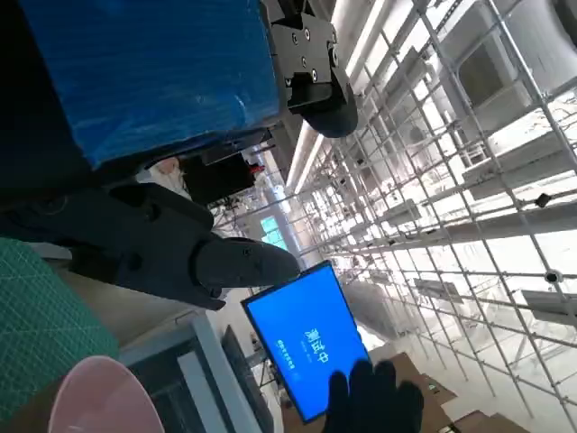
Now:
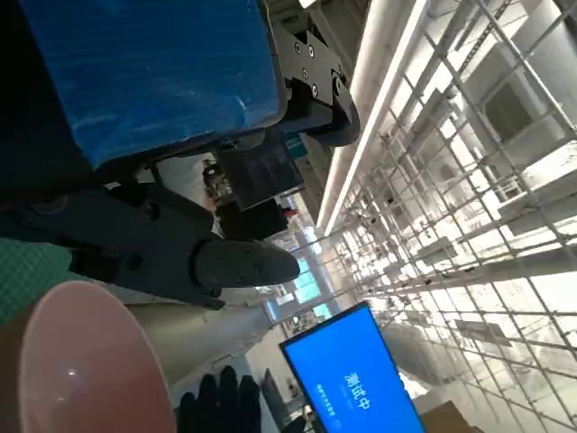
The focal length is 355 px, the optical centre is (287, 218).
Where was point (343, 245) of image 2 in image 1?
[312, 205]
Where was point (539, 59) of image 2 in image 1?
[516, 22]
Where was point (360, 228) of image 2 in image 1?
[329, 188]
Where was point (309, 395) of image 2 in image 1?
[270, 350]
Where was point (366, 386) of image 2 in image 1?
[325, 341]
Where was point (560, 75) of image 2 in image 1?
[534, 39]
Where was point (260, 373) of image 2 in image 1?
[221, 329]
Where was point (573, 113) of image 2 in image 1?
[542, 80]
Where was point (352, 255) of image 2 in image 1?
[321, 215]
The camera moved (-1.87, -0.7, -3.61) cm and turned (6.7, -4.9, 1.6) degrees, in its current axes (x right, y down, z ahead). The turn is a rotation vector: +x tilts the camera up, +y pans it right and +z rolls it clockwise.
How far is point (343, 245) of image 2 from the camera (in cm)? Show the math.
Same point in image 1: (312, 205)
Lens distortion: small
Without the rotation = (312, 205) rotated by (-6.7, 4.9, -1.6) degrees = (343, 246)
Disparity in y = 246 − 245 = 1 px, too small to triangulate
Estimated depth ≈ 580.3 cm
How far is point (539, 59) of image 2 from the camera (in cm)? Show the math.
Same point in image 1: (516, 22)
Lens distortion: small
Without the rotation = (516, 22) rotated by (-6.7, 4.9, -1.6) degrees = (541, 57)
Disparity in x = 541 − 539 = 2 px, too small to triangulate
Estimated depth ≈ 234.7 cm
